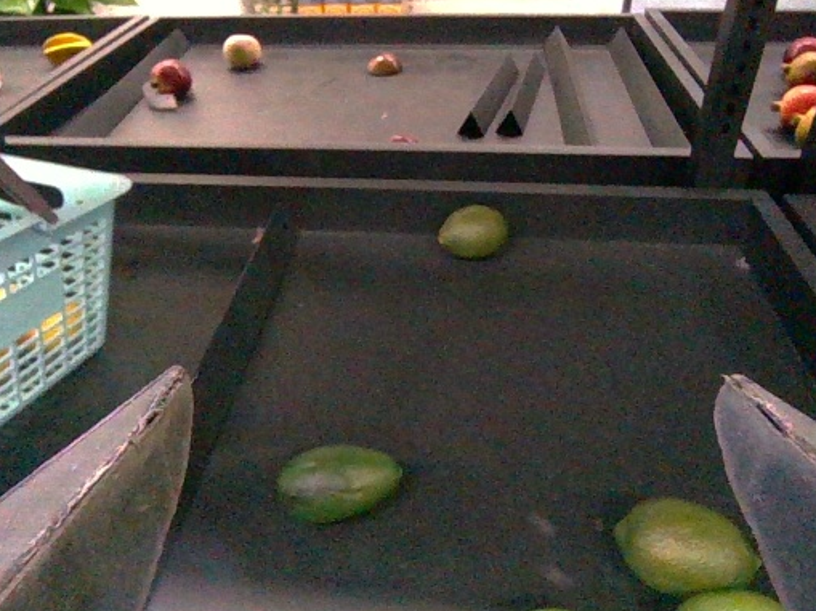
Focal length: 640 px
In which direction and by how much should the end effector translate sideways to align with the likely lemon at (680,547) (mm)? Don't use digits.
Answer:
Right: one hundred eighty millimetres
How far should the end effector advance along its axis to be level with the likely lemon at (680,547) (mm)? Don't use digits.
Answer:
One hundred ninety-five millimetres
